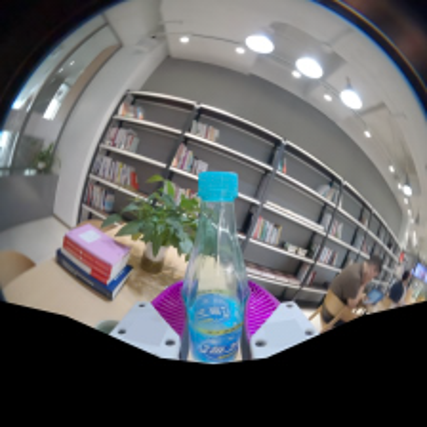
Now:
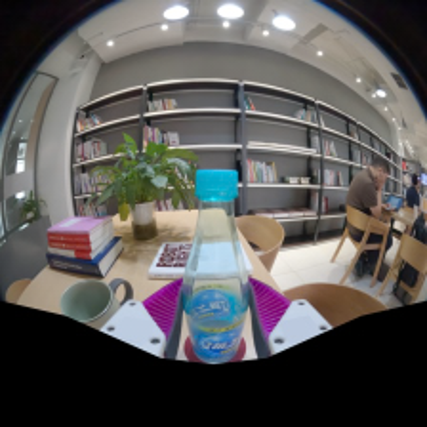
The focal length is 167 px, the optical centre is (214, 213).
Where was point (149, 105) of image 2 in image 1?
[193, 125]
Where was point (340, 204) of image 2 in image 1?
[325, 281]
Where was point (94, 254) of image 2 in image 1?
[109, 280]
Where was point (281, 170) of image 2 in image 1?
[284, 235]
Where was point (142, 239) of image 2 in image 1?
[147, 271]
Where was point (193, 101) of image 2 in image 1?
[234, 140]
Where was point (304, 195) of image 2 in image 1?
[295, 264]
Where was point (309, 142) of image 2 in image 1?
[321, 217]
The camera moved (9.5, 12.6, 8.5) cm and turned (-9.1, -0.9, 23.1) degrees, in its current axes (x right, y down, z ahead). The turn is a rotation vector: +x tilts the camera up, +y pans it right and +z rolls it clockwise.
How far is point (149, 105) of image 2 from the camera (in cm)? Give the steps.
Same point in image 1: (193, 125)
Lens distortion: too large to triangulate
Depth by eye ~ 152.6 cm
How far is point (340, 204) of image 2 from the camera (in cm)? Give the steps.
Same point in image 1: (325, 281)
Lens distortion: too large to triangulate
Depth by eye ~ 231.8 cm
